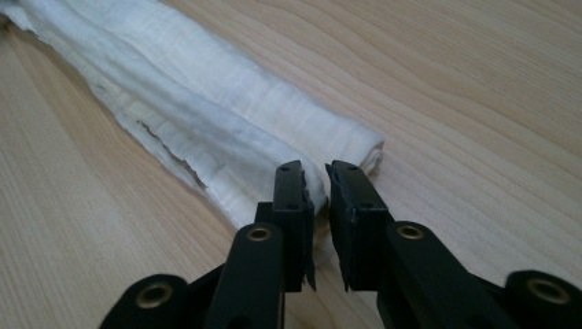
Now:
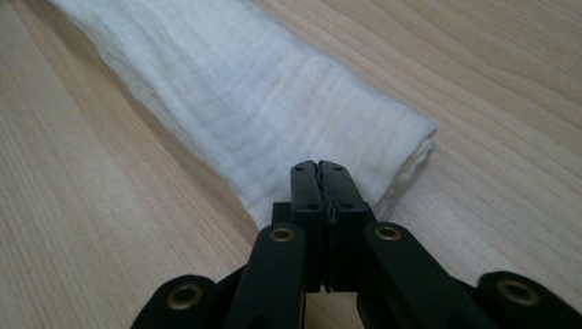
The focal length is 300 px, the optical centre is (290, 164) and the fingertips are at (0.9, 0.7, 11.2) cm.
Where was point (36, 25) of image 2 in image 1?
[34, 66]
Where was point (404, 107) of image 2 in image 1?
[356, 123]
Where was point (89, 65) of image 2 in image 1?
[81, 99]
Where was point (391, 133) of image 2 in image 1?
[346, 144]
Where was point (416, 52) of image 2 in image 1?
[371, 79]
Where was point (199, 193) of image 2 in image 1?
[177, 209]
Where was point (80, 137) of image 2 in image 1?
[70, 163]
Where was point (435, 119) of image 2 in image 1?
[387, 136]
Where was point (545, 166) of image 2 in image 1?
[484, 173]
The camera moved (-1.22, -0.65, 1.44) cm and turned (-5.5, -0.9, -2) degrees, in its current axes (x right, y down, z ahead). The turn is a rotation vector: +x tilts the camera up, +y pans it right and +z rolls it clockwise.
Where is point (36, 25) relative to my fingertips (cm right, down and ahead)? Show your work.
Match in image 1: (34, 66)
Lens distortion: small
With the camera's turn undone = (34, 66) rotated by (5.5, 0.9, 2) degrees = (37, 25)
Disparity in x = 37 − 36 = 1 px, too small to triangulate
Depth ≈ 17.2 cm
Right of the camera ≈ -14.7 cm
Down from the camera ≈ -8.1 cm
Offset = (right, down, depth) − fingertips = (-14.7, -8.1, 17.2) − (0.9, 0.7, 11.2) = (-15.6, -8.8, 6.0) cm
Between the fingers? no
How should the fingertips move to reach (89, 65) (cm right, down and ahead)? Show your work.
Match in image 1: (81, 99)
Lens distortion: small
With the camera's turn undone = (81, 99) rotated by (5.5, 0.9, 2) degrees = (85, 62)
Disparity in x = 85 − 89 = -4 px, too small to triangulate
Depth ≈ 15.7 cm
Right of the camera = (x − centre x) × depth / focal length = (89 − 290) × 15.7 / 300 = -10.5 cm
Down from the camera = (y − centre y) × depth / focal length = (65 − 164) × 15.7 / 300 = -5.2 cm
Offset = (right, down, depth) − fingertips = (-10.5, -5.2, 15.7) − (0.9, 0.7, 11.2) = (-11.4, -5.9, 4.5) cm
Between the fingers? no
